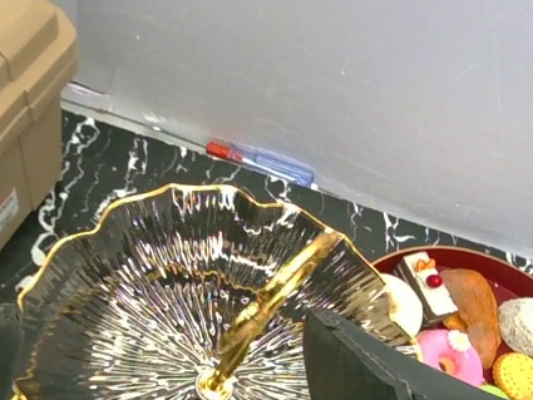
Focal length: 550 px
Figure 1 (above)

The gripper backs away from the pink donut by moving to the left.
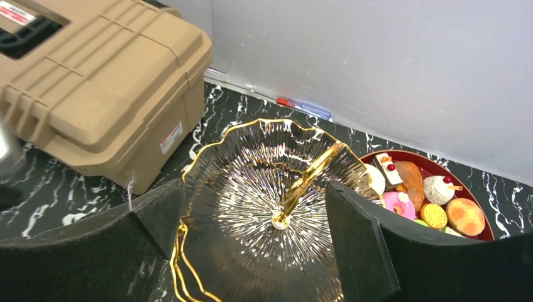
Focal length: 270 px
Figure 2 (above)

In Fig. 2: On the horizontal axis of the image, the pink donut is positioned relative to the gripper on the right.
